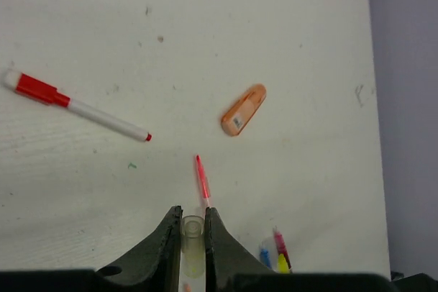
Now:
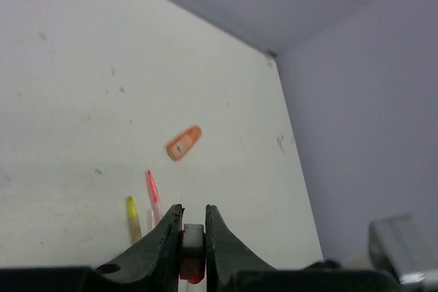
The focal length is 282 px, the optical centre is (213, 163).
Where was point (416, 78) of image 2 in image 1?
out of view
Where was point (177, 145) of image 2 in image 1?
[234, 117]
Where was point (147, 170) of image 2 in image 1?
[195, 155]
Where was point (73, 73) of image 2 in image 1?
[91, 20]
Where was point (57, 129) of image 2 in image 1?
[74, 112]
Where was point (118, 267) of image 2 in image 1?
on the gripper
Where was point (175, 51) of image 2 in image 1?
out of view
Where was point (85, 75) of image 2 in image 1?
[109, 21]
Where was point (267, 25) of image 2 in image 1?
out of view
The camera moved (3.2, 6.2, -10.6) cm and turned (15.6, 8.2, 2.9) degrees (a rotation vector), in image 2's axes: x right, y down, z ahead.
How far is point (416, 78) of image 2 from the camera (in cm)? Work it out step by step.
Match in image 1: out of view, so can't triangulate
Depth ≈ 65.1 cm
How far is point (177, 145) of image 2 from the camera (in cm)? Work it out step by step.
Match in image 1: (234, 117)
Lens distortion: small
With the camera's turn undone = (234, 117) rotated by (-15.6, -8.2, -2.9) degrees = (193, 194)
Disparity in y = 194 - 145 = 49 px
Pixels from centre = 194 - 163 = 31 px
Depth = (focal length · move down - pixels from centre · move ahead) / disparity = (282 · 6.2 - 31 · (-10.6)) / 49 = (1748.4 - (-328.6)) / 49 = 2077 / 49 = 42.4 cm
